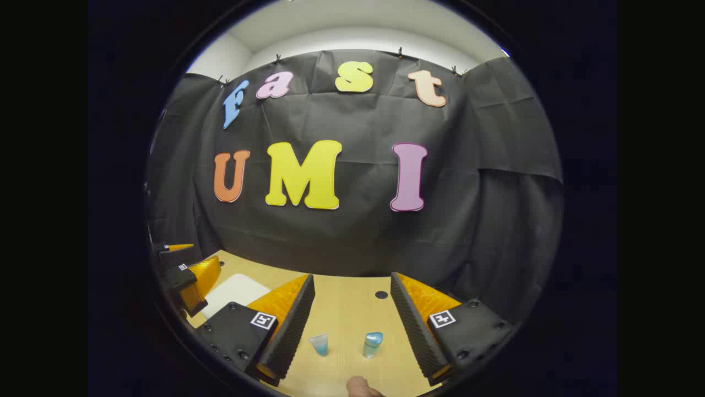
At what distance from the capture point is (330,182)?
72.8 cm

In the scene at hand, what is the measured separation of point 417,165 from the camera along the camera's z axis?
701 millimetres

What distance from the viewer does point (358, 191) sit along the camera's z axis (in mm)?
731

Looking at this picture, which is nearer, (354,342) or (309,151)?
(354,342)

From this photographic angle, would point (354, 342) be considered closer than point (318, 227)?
Yes

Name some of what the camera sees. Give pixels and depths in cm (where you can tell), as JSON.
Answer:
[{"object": "tube", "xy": [319, 344]}, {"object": "suitcase", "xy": [237, 291], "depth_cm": 57.5}, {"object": "bottle", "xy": [373, 344]}]

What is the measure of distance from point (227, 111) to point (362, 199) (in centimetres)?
96.4

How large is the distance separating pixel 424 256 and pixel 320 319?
56.5cm

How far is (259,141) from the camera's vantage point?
28.30 inches

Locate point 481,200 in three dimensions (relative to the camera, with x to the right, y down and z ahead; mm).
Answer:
(693, -90, 776)

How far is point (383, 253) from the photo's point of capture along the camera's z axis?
2.616ft

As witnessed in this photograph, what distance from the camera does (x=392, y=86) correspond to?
639mm

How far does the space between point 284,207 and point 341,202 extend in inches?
10.06

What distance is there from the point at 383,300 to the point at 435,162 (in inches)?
27.76

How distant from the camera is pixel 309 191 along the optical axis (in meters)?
0.738

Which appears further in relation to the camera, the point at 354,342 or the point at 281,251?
the point at 281,251

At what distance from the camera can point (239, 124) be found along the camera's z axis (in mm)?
702

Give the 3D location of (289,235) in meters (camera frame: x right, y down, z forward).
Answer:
(-0.277, 0.102, 0.793)
